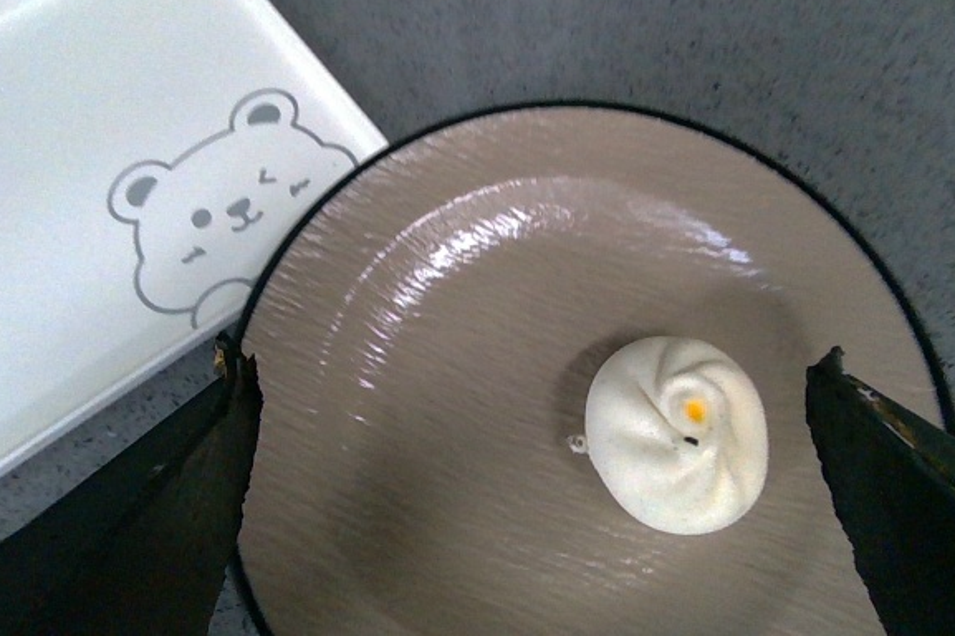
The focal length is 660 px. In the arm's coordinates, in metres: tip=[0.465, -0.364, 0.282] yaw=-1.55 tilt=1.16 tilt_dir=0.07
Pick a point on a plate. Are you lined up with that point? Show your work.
Plate: at (431, 328)
Where the gripper would land if lowered straight down: (533, 558)
Gap right in the picture ≈ -0.033 m
Gap up in the picture ≈ 0.075 m
Picture right, in the arm's axes = (cos(yaw), sin(yaw)) = (cos(-1.55), sin(-1.55)) = (0.021, -1.000)
Picture up, in the arm's axes = (-sin(yaw), cos(yaw)) = (1.000, 0.021)
Move = gap right × picture right + gap up × picture up = -0.033 × (0.021, -1.000) + 0.075 × (1.000, 0.021) = (0.074, 0.035) m
Target = tip + move = (0.465, -0.364) + (0.074, 0.035) = (0.539, -0.329) m
Length of the move = √(0.074² + 0.035²) = 0.082 m
Lined up (within 0.02 m)? 0.082 ≥ 0.02, so no
